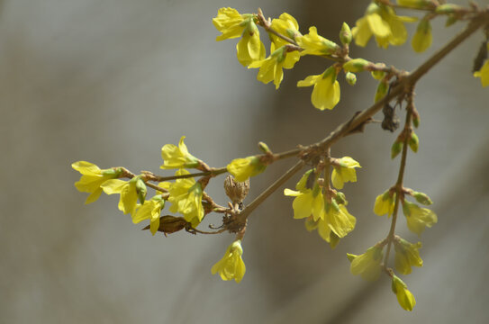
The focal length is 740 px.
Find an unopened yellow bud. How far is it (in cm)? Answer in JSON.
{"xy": [422, 37], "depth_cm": 23.9}
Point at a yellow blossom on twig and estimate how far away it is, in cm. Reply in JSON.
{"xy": [93, 179], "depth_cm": 27.0}
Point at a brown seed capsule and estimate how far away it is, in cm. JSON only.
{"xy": [170, 224], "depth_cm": 26.4}
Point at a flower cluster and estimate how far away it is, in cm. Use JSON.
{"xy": [321, 209], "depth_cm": 26.8}
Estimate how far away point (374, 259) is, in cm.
26.8
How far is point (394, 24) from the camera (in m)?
0.239
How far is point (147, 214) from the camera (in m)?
0.263
